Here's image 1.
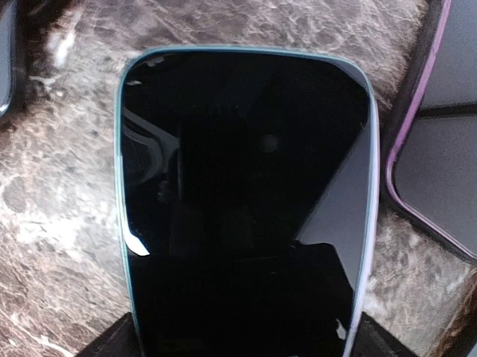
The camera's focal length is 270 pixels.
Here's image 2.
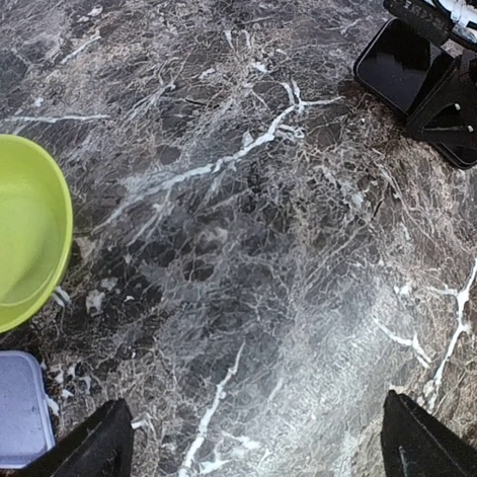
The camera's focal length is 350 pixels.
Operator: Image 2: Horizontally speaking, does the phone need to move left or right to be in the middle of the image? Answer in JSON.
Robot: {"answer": "left"}
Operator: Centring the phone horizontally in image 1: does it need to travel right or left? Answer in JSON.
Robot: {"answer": "left"}
